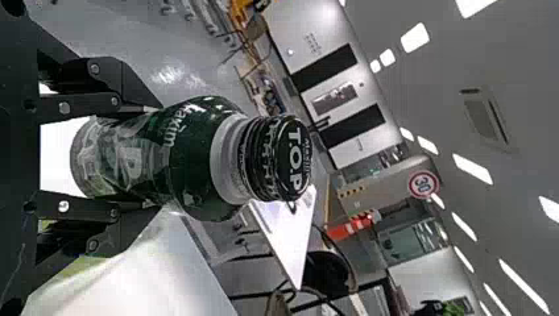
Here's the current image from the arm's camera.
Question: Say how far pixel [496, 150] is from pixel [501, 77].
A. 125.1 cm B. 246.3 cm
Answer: A

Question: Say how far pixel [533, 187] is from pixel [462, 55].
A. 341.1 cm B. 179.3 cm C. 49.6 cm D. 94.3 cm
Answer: B

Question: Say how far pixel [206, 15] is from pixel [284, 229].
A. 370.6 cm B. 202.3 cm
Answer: A

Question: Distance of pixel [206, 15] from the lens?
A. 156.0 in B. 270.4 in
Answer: A

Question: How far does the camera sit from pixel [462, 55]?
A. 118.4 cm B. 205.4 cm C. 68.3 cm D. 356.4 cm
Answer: D

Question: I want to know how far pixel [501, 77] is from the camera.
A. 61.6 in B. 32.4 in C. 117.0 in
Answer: C

